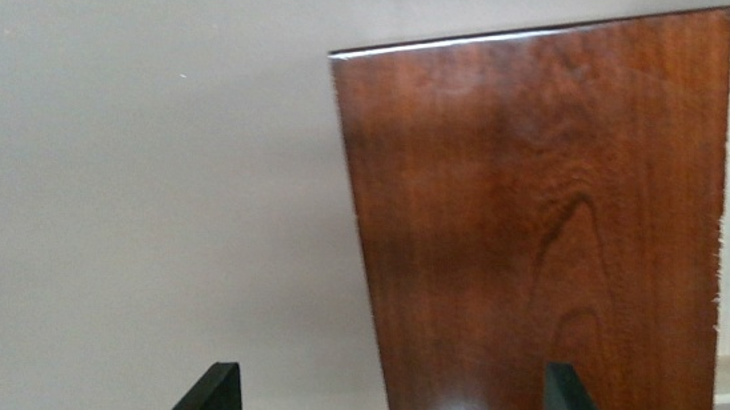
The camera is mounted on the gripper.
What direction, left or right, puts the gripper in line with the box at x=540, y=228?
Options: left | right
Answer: right
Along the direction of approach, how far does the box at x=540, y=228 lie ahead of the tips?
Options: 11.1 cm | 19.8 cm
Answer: 19.8 cm
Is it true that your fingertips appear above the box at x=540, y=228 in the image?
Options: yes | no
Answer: no
